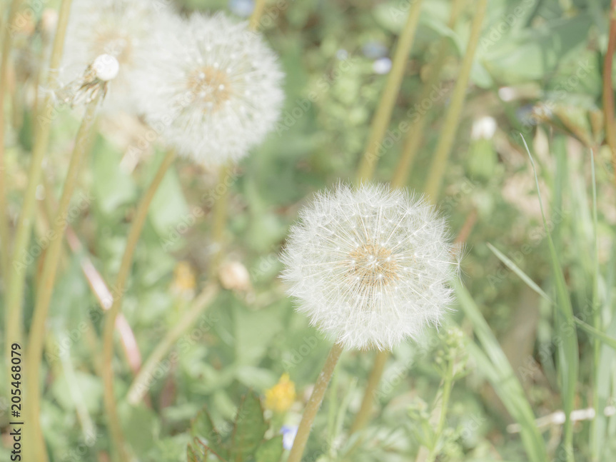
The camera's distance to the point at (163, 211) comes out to 30.1 cm.
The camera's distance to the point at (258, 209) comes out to 32.3 cm.
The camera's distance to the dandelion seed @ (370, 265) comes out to 17.8 cm.
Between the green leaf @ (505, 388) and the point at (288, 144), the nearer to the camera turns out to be the green leaf @ (505, 388).
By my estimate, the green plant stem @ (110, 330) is 23.3 cm from the camera.
